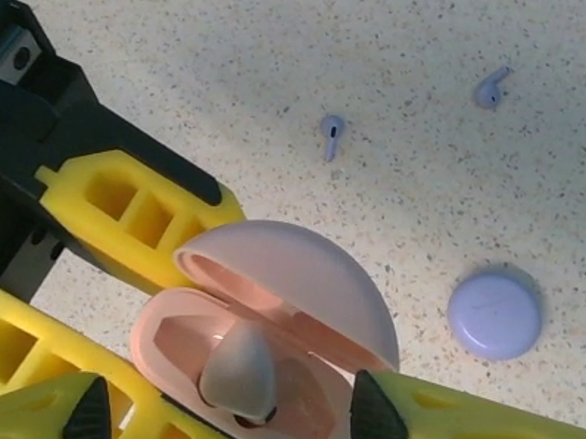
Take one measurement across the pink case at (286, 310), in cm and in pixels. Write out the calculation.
Real span ≈ 4.1 cm
Edge pixels: (217, 426), (328, 240)
Span in pixels = √((328 − 217)² + (426 − 240)²) = 217 px
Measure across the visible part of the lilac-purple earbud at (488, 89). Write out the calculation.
Real span ≈ 2.7 cm
Edge pixels: (482, 108), (495, 71)
Span in pixels = √((495 − 482)² + (108 − 71)²) = 39 px
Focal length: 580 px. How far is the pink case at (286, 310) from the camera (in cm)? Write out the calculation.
Depth = focal length × real span ÷ span in pixels = 580 × 4.1 ÷ 217 = 11.0 cm
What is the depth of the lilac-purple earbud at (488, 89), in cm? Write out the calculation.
Depth = focal length × real span ÷ span in pixels = 580 × 2.7 ÷ 39 = 40.2 cm
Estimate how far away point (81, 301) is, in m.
0.41
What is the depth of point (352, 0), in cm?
44.4
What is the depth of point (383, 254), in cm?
36.9
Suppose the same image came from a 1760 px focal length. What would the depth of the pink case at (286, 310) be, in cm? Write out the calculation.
Depth = focal length × real span ÷ span in pixels = 1760 × 4.1 ÷ 217 = 33.3 cm
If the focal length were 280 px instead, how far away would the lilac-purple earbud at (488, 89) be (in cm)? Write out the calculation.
Depth = focal length × real span ÷ span in pixels = 280 × 2.7 ÷ 39 = 19.4 cm
